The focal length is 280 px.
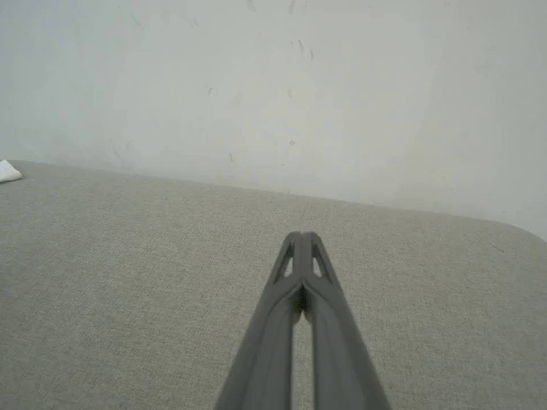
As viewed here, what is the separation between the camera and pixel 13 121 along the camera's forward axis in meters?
0.674

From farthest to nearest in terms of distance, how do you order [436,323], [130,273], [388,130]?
[388,130]
[130,273]
[436,323]

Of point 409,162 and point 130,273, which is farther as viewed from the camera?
point 409,162

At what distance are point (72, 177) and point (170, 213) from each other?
0.228 m

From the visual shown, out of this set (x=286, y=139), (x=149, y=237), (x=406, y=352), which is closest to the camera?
(x=406, y=352)

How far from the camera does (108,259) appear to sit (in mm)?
309

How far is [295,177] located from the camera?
58.1cm

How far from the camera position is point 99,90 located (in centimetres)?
57.7

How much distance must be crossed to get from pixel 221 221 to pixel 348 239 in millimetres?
165

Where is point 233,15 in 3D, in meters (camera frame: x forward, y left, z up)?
(0.441, 0.062, 0.297)

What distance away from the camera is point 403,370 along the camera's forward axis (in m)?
0.212

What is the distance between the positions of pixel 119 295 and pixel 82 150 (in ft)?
1.772

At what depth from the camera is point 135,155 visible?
0.647 m

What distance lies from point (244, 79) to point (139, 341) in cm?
42.2

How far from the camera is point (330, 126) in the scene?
1.652 ft

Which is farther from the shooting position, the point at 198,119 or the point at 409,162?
the point at 198,119

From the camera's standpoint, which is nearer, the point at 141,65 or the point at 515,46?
the point at 515,46

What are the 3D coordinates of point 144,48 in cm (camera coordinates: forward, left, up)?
(50.7, 22.5, 27.3)

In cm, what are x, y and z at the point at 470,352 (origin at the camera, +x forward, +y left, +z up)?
(22.4, -17.0, -12.9)

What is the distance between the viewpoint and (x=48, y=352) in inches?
8.94

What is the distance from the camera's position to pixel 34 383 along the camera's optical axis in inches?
8.24

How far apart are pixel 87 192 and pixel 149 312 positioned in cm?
27.0

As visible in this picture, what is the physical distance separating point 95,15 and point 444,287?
26.55 inches
